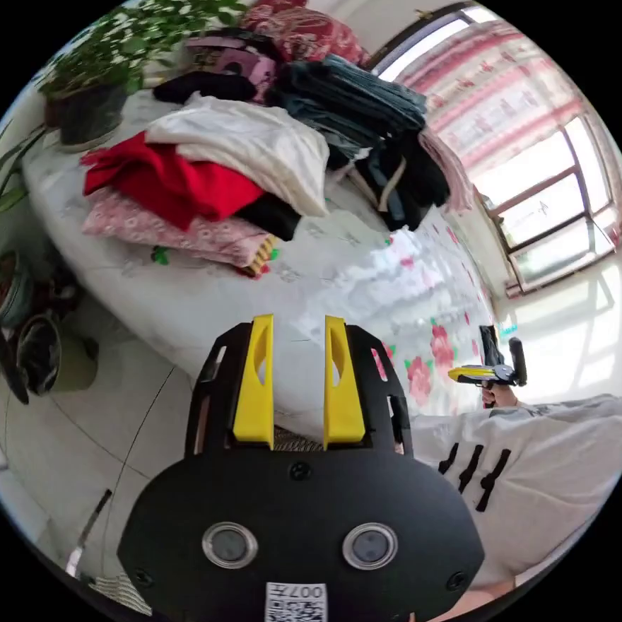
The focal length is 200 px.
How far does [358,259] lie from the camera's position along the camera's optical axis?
47.1 cm

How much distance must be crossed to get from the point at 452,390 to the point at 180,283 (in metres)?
0.830

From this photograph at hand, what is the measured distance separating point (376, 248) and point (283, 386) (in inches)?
17.67

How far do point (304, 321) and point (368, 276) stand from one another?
226 millimetres

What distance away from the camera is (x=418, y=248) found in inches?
28.93

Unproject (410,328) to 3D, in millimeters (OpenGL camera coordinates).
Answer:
(273, -46, -506)

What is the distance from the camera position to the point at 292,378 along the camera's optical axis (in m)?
0.296

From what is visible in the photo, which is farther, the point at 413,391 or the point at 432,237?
the point at 432,237

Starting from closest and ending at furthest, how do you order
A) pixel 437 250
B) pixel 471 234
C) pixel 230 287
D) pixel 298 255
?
pixel 230 287
pixel 298 255
pixel 437 250
pixel 471 234

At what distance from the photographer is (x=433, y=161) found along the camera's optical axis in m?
0.421

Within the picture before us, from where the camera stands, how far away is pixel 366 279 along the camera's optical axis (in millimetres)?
459

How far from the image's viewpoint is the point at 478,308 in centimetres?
119.2

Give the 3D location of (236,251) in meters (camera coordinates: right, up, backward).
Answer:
(-0.104, 0.084, -0.259)

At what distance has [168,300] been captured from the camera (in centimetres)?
23.7

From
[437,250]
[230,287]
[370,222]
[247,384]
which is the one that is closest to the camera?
[247,384]

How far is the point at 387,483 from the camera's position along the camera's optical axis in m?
0.041

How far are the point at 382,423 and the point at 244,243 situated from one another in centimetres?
26.6

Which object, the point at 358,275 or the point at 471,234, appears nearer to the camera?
the point at 358,275

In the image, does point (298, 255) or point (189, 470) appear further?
point (298, 255)

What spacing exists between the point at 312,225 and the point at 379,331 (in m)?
0.282

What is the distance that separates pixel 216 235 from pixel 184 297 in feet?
0.329

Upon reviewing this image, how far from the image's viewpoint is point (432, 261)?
2.603 ft

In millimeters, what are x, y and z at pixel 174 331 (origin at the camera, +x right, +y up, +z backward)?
(-190, -28, -236)
